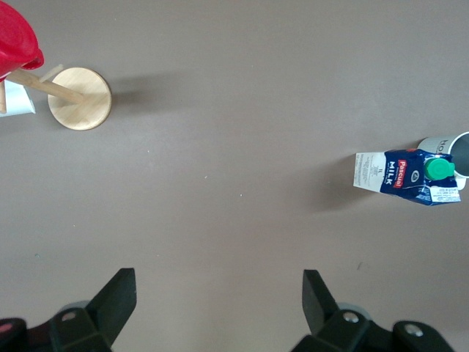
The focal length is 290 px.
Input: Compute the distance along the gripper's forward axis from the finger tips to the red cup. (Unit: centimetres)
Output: 16.2 cm
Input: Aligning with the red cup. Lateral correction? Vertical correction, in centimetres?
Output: left 22.8 cm and up 18.9 cm
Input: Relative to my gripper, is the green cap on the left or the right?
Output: right
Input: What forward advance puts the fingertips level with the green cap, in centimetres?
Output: 24.1 cm
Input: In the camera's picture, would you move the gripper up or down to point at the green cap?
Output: up
